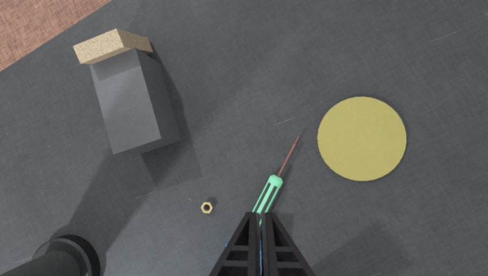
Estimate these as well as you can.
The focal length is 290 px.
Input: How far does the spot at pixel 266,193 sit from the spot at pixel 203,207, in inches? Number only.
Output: 3.3
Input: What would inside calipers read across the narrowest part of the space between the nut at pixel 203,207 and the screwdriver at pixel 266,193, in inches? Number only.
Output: 1.7
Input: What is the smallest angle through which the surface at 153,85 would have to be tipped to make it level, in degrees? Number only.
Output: 90
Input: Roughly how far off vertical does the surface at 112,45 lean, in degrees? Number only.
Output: 74
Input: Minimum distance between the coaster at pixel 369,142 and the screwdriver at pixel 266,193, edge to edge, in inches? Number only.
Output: 0.9
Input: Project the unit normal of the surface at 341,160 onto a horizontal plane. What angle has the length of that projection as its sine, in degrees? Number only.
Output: 0
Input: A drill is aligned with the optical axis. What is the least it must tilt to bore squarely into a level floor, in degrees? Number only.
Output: 9
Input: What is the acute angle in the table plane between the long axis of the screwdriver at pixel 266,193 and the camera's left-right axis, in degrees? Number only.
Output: 63
